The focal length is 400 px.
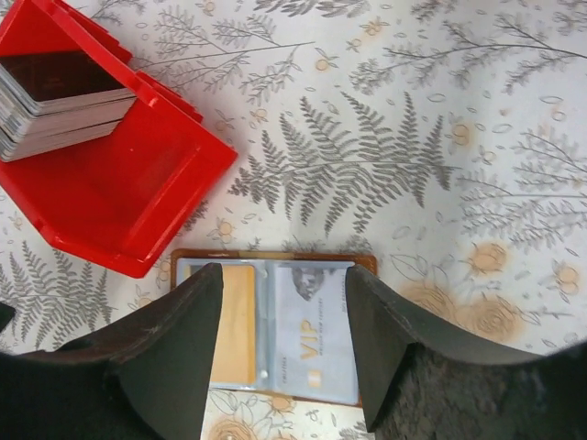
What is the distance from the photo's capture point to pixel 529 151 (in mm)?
248

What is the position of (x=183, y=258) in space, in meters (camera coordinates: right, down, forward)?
(-0.085, 0.030, 0.306)

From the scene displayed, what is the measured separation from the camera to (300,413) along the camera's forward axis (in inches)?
11.10

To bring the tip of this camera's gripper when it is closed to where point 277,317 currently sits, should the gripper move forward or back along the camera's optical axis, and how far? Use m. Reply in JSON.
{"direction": "forward", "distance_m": 0.128}

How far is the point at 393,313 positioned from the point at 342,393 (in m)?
0.192

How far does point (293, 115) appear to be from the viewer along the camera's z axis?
0.952 ft

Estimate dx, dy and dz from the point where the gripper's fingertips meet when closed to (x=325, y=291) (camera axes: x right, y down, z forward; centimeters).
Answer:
(2.5, 2.8, 11.8)

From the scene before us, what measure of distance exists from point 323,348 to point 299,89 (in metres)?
0.184

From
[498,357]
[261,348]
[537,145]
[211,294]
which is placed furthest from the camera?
[261,348]

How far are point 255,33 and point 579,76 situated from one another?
0.217 meters

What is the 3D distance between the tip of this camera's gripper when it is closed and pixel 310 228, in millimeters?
137

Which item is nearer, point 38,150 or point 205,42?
point 38,150

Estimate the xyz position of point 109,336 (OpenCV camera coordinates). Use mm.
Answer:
(-37, 24, 79)

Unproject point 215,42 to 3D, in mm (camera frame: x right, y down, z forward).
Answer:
(-62, -139, 309)

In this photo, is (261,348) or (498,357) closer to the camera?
(498,357)

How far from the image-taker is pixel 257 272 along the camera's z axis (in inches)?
11.13

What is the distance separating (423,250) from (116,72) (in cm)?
22.3

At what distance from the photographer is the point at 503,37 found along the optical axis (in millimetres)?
254

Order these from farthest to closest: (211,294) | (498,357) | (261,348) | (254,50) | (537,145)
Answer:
(254,50)
(261,348)
(537,145)
(211,294)
(498,357)

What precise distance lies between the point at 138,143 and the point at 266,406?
9.05 inches

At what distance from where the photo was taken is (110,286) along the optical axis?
1.081 ft

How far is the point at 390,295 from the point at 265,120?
21.5cm

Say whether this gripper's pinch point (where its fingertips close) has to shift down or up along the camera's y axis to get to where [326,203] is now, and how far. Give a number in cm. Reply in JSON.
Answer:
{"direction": "up", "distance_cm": 3.2}

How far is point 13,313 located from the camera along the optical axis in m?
0.207

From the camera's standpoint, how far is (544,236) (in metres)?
0.244

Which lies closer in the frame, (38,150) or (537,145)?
(537,145)

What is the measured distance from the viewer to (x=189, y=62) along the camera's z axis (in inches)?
12.41
